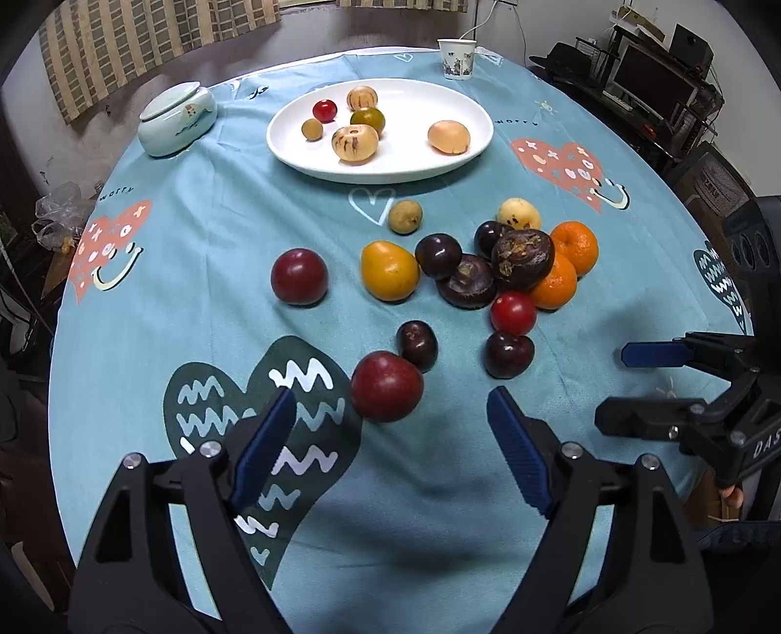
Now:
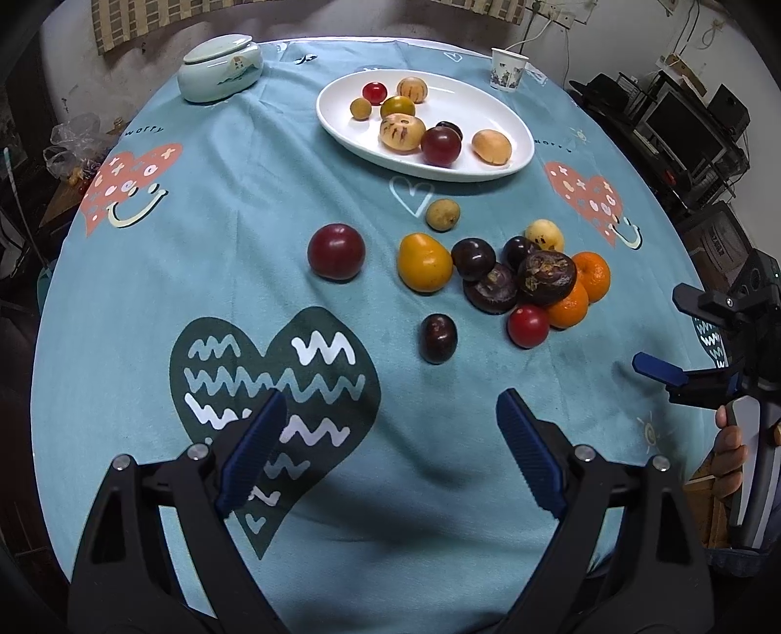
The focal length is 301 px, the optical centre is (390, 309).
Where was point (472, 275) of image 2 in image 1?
[440, 273]
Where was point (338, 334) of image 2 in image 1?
[312, 360]
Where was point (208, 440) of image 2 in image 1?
hidden
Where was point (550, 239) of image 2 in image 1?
[523, 217]
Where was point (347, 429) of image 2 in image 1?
[335, 454]
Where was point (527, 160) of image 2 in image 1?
[486, 142]
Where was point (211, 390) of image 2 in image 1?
[202, 432]
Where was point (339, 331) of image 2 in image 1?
[313, 357]
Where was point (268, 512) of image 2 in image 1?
[270, 544]
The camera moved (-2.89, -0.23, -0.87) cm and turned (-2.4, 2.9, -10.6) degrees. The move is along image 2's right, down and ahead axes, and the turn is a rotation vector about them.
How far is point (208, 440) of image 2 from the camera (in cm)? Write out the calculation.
In image 1: hidden, so can't triangulate
Estimated depth ≈ 14.6 cm
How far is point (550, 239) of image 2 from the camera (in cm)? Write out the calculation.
In image 1: (523, 217)
Lens distortion: too large to triangulate
Estimated depth ≈ 22.5 cm
